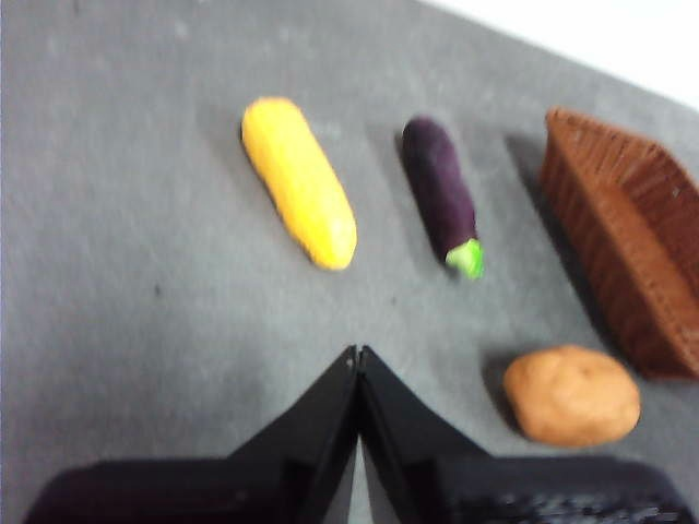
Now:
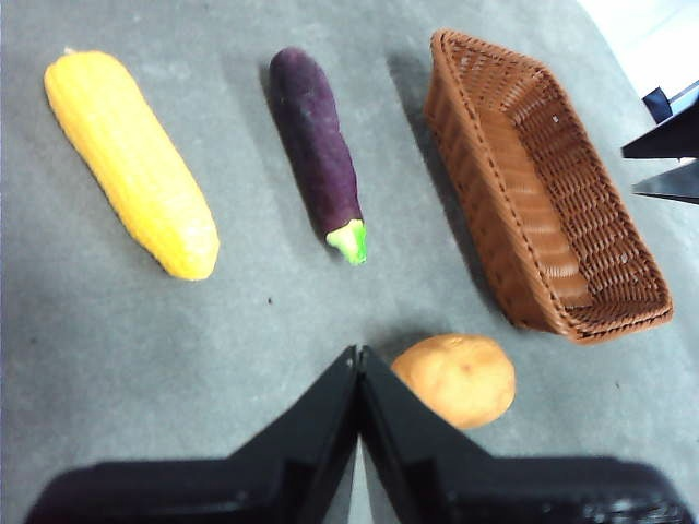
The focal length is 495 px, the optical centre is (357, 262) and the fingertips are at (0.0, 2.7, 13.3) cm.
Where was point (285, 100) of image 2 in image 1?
[415, 152]
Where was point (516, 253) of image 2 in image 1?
[637, 290]
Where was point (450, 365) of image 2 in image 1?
[568, 365]
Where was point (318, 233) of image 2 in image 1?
[437, 256]
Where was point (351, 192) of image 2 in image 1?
[469, 220]
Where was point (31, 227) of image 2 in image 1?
[219, 216]
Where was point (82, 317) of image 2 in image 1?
[248, 282]
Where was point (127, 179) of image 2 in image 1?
[294, 184]
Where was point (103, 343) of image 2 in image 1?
[261, 303]
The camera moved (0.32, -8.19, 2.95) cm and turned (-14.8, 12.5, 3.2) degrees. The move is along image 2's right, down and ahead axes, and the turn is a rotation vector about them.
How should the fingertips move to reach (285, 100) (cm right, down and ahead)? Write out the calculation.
Match in image 1: (415, 152)
Lens distortion: small
With the camera's turn undone = (415, 152) rotated by (14.8, -12.5, -3.2) degrees = (296, 6)
Parallax in y = 6 - 100 = -94 px
Pixels from centre = 6 - 262 = -256 px
Depth = (focal length * move down - pixels from centre * move ahead) / parallax = (495 * (-8.19) - (-256) * 2.95) / (-94) = (-4054.05 - (-755.2)) / (-94) = -3298.85 / (-94) = 35.1 cm
Right of the camera = (x - centre x) * depth / focal length = (285 - 357) * 35.1 / 495 = -5.1 cm
Down from the camera = (y - centre y) * depth / focal length = (100 - 262) * 35.1 / 495 = -11.5 cm
Offset = (right, down, depth) - fingertips = (-5.1, -11.5, 35.1) - (0.0, 2.7, 13.3) = (-5.1, -14.2, 21.8) cm
Would the fingertips close on that exact spot? no
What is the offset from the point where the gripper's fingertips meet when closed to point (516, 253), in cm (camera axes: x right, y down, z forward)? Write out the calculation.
Match in image 1: (637, 290)
Lens distortion: small
With the camera's turn undone = (637, 290) rotated by (14.8, -12.5, -3.2) degrees = (510, 152)
Parallax in y = 152 - 253 = -101 px
Pixels from centre = 152 - 262 = -110 px
Depth = (focal length * move down - pixels from centre * move ahead) / parallax = (495 * (-8.19) - (-110) * 2.95) / (-101) = (-4054.05 - (-324.5)) / (-101) = -3729.55 / (-101) = 36.9 cm
Right of the camera = (x - centre x) * depth / focal length = (516 - 357) * 36.9 / 495 = 11.9 cm
Down from the camera = (y - centre y) * depth / focal length = (253 - 262) * 36.9 / 495 = -0.7 cm
Offset = (right, down, depth) - fingertips = (11.9, -0.7, 36.9) - (0.0, 2.7, 13.3) = (11.9, -3.4, 23.6) cm
Would the fingertips close on that exact spot? no
